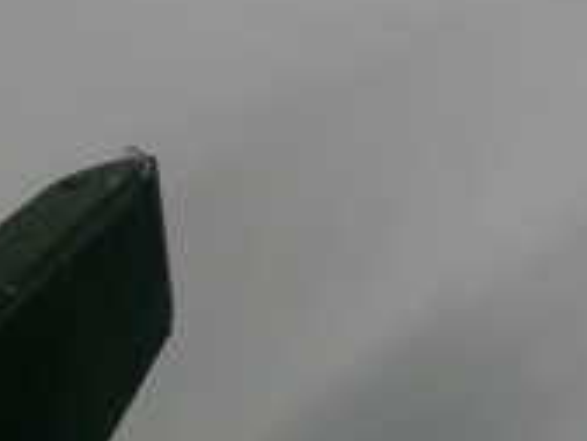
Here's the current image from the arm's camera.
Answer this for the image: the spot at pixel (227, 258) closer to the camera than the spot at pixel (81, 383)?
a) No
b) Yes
a
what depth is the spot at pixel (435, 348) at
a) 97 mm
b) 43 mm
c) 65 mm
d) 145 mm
d
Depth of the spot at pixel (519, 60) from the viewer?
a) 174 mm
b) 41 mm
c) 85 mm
a
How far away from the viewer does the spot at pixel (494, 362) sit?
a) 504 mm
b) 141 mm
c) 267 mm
b
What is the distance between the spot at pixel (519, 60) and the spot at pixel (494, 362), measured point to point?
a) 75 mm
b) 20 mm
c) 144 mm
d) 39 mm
a
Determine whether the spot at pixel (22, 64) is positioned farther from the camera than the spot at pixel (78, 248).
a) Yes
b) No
a
